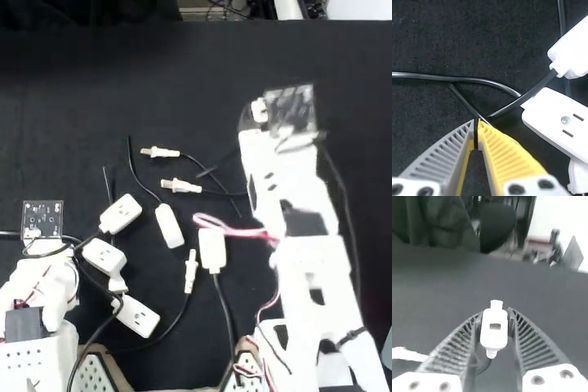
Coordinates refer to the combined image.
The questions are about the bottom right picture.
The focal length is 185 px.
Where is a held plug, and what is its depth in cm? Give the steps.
Location: (492, 330)
Edges: (481, 328), (507, 330)
Span in pixels = √((507 - 481)² + (330 - 328)²) = 26 px
Physical span ≈ 1.7 cm
Distance = focal length · physical span / span in pixels = 185 · 1.7 / 26 = 12.1 cm
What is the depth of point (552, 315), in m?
0.327
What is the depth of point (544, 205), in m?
1.501
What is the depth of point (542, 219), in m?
1.580
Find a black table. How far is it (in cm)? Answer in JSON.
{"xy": [584, 314], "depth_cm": 33.7}
